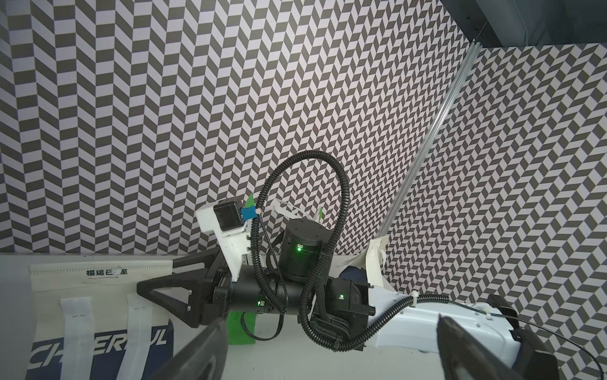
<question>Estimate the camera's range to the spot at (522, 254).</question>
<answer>~62.4 cm</answer>
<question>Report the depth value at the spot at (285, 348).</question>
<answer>~51.0 cm</answer>
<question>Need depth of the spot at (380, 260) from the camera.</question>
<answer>~58.0 cm</answer>
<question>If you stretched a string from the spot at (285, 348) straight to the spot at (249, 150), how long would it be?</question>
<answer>~48.0 cm</answer>
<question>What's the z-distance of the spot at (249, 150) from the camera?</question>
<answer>~58.4 cm</answer>
